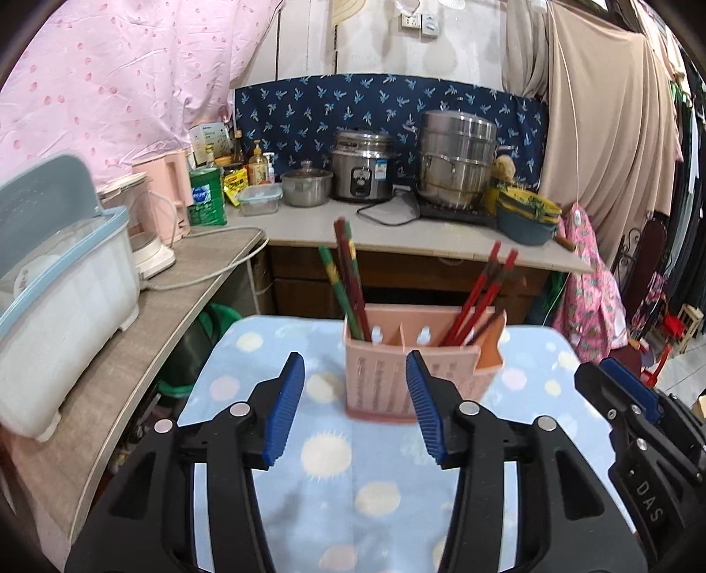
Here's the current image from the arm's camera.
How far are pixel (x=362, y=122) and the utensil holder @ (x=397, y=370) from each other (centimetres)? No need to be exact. About 109 cm
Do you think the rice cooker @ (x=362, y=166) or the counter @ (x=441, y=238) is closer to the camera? The counter
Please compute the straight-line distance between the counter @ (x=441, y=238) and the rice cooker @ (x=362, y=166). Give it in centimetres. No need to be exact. About 37 cm
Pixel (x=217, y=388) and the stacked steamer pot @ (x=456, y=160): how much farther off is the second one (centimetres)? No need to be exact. About 39 cm
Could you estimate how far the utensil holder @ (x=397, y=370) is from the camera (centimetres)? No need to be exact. About 27 cm
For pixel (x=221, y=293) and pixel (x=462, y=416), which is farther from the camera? Pixel (x=221, y=293)
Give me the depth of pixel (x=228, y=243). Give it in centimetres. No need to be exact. About 61 cm
